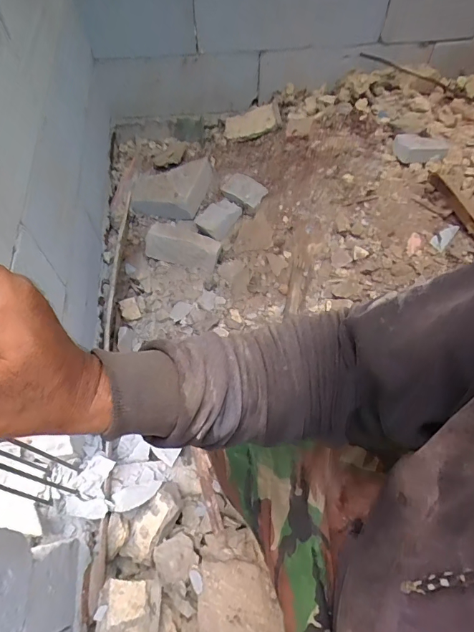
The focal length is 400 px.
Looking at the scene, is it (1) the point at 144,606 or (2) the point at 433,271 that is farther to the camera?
(2) the point at 433,271

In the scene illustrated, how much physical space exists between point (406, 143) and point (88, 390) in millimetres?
1210

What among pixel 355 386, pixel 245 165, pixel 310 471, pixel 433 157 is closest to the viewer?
pixel 355 386

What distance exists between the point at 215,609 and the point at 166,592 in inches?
3.76

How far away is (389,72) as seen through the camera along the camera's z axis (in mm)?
1303

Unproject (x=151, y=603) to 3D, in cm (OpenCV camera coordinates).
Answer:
(-13.6, 45.7, 63.7)

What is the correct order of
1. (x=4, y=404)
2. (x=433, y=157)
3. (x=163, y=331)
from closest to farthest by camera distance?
1. (x=4, y=404)
2. (x=163, y=331)
3. (x=433, y=157)

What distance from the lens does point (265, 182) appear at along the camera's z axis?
123.4 centimetres

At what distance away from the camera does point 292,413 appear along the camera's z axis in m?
0.322

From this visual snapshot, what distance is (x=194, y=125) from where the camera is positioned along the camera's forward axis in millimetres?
1458

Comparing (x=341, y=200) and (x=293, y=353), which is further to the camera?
(x=341, y=200)

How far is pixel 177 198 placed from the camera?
1.122 meters

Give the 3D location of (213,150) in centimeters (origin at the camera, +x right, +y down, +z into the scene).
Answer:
(-8.1, -57.6, 139.3)

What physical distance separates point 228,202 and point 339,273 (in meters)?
0.384

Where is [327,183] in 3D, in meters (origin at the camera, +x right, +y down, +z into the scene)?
(0.254, -0.372, 1.122)

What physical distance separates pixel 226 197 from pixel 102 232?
1.255 ft

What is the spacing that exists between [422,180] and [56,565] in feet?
3.997

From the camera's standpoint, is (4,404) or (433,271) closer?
(4,404)

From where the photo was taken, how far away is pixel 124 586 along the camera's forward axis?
2.062ft

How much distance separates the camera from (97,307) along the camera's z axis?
106.6 cm

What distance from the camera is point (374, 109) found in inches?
48.80

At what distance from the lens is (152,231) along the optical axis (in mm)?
1117

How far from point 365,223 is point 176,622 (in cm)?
98.6
